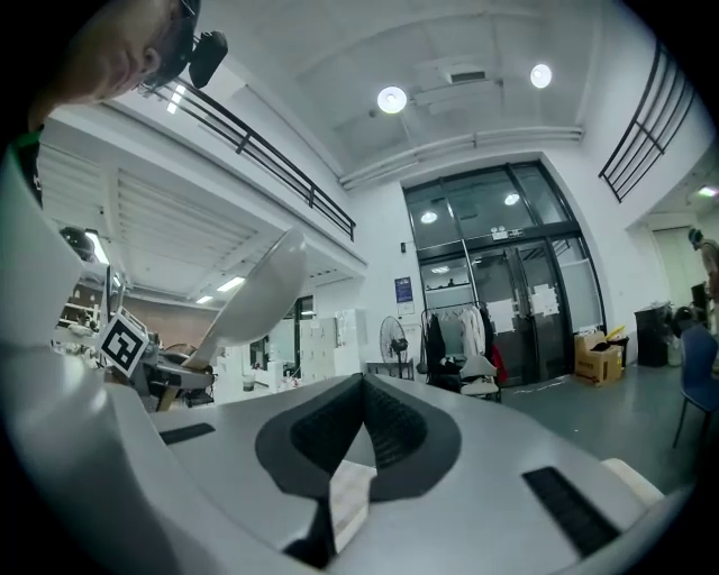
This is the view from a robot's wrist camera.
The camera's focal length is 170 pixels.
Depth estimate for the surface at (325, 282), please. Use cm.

391.7 cm

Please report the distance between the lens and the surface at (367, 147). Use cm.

373.3 cm

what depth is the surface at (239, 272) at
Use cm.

326.7 cm

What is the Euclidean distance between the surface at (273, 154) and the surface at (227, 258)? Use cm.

192.8 cm

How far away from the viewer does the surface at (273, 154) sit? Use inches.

76.7 in

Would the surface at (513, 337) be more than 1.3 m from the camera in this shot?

yes

